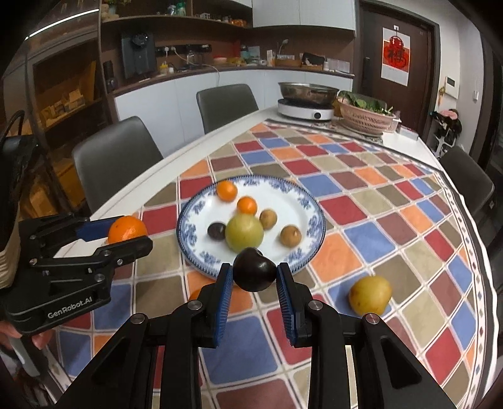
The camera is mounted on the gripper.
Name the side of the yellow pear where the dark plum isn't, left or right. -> right
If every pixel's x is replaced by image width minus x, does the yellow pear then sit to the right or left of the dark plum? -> left
